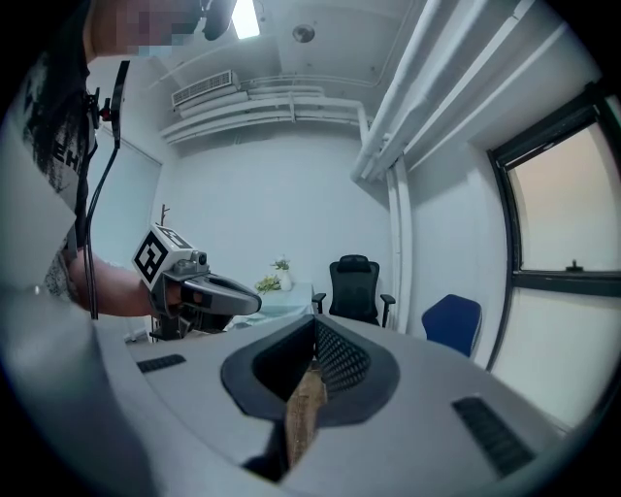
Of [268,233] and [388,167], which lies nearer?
[388,167]

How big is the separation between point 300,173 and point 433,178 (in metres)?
1.405

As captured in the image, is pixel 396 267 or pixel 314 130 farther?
pixel 314 130

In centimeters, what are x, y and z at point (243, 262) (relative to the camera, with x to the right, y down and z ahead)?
(-84.2, 19.5, 164.7)

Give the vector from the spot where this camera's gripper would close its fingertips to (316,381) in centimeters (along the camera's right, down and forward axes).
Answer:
(3.6, 109.3, 86.6)

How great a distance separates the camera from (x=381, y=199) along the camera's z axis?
165.1 cm

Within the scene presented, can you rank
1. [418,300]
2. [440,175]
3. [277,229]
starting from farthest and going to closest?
1. [277,229]
2. [418,300]
3. [440,175]

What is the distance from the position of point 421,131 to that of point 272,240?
1777 millimetres

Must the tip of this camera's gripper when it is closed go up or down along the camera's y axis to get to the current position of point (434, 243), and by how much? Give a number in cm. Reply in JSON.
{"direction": "up", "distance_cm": 7.9}

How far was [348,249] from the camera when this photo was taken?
163.4 centimetres

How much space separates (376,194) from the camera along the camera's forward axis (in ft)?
5.428

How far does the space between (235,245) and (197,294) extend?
1700mm

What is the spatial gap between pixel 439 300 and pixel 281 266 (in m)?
1.368

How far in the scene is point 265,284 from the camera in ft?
4.387

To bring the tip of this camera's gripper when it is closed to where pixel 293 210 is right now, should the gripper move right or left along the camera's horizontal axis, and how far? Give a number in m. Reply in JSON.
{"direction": "left", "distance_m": 0.223}

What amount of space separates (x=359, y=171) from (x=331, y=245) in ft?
2.889

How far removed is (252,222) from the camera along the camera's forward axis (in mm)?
1662

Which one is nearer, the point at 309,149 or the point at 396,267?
the point at 396,267

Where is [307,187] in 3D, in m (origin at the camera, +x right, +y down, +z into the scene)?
(-0.075, -0.698, 1.671)

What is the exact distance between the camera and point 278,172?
1686 mm

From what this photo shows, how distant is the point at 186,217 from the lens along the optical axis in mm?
1683

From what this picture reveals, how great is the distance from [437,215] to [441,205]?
8.6cm

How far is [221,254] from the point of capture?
5.429 ft

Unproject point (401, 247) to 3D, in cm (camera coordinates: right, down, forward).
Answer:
(78.2, 0.6, 118.9)

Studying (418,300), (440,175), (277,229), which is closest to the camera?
(440,175)

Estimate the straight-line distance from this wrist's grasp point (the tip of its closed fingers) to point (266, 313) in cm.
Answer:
103.6

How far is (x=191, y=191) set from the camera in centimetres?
170.1
